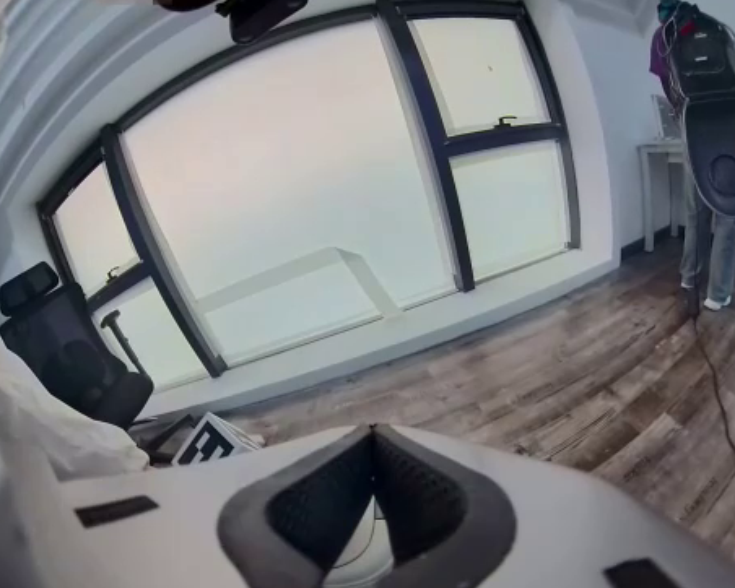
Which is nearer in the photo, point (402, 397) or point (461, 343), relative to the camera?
point (402, 397)

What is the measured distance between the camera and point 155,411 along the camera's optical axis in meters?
1.217

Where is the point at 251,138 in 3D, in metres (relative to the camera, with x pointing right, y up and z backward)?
(-0.608, 0.817, -1.101)

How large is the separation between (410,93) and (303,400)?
1.633m

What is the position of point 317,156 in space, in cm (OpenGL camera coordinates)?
(-25.7, 71.3, -117.0)

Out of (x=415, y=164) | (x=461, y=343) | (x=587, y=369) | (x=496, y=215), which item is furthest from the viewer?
(x=496, y=215)

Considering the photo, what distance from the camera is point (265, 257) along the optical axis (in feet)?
4.308

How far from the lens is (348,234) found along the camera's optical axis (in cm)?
131.9

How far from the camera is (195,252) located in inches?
49.54

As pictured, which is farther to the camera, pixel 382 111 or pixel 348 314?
pixel 348 314

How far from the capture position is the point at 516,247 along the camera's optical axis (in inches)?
56.02

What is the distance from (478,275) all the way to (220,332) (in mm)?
1684

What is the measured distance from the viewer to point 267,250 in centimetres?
130.2

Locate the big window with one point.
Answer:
(339, 172)

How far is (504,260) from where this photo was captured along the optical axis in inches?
56.72

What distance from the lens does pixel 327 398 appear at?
1.064 metres

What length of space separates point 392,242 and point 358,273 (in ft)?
0.850

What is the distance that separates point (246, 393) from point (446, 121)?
71.44 inches
